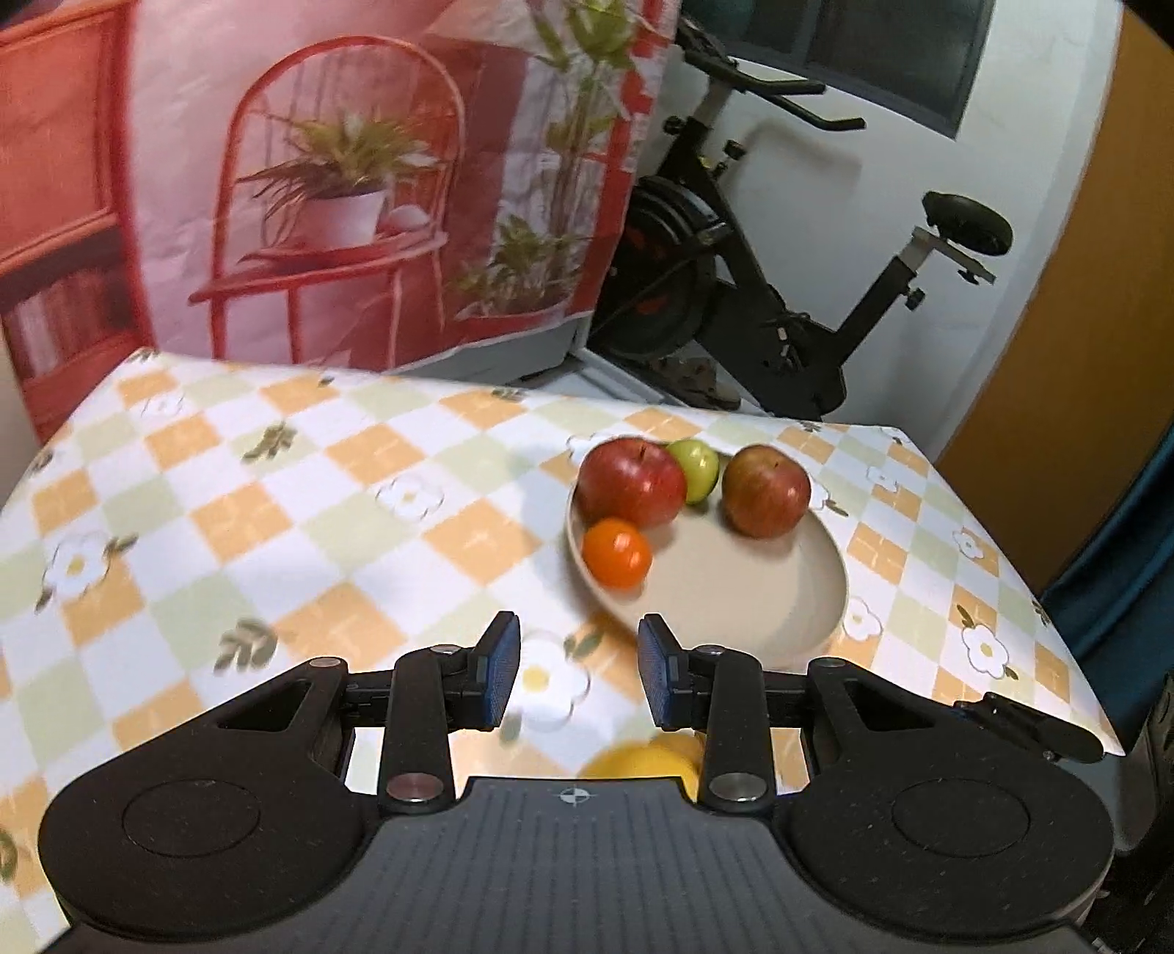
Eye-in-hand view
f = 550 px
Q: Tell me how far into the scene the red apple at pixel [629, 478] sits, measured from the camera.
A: That's 32.2 centimetres.
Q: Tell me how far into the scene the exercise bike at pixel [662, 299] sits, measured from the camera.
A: That's 131.2 centimetres.
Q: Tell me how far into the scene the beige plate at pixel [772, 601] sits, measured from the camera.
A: That's 34.1 centimetres.
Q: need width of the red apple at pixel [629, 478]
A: Close to 6.7 centimetres.
